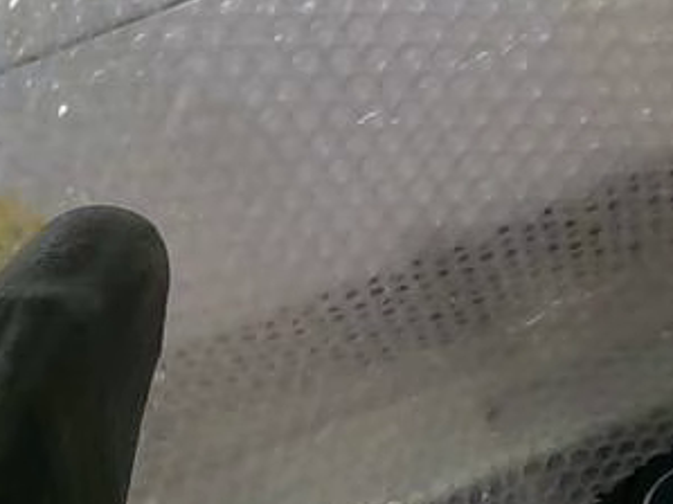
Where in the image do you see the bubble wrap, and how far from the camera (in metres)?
(521, 118), 0.245 metres

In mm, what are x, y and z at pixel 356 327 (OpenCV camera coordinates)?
(7, 23, 281)

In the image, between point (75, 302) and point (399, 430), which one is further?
point (399, 430)

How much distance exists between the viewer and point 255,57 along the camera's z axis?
22.9 cm

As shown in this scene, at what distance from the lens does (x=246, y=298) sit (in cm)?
26.9

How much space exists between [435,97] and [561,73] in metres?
0.035

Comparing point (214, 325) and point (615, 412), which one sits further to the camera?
point (615, 412)

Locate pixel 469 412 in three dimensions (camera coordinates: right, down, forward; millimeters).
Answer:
(46, 54, 309)

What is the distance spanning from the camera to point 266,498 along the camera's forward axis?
0.302m

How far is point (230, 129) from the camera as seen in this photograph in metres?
0.239

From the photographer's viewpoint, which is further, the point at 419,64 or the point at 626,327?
the point at 626,327

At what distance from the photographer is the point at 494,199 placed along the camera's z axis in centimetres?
25.9

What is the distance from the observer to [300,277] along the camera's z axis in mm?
268

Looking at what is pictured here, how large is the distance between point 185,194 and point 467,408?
12.5 centimetres

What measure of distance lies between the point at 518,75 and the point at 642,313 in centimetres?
10.3

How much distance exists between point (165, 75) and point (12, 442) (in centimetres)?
17.5

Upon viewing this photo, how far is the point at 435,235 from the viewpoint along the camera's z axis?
0.264 metres

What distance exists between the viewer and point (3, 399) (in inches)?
2.62
